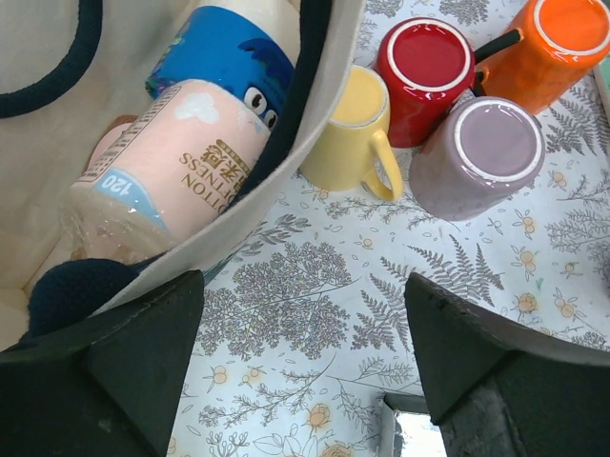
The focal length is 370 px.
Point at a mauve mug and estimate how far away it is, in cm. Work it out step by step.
Position in the image: (483, 154)
Edges: (448, 116), (501, 200)
Size in the image = √((501 − 448)² + (200 − 116)²) = 99 px
Actual size ≈ 8.0 cm
Depth = focal length × actual size ÷ size in the image = 370 × 8.0 ÷ 99 = 29.9 cm
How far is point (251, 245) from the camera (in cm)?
35.2
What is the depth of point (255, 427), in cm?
31.8
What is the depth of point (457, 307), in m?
0.103
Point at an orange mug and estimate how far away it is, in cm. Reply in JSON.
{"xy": [564, 42], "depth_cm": 31.4}
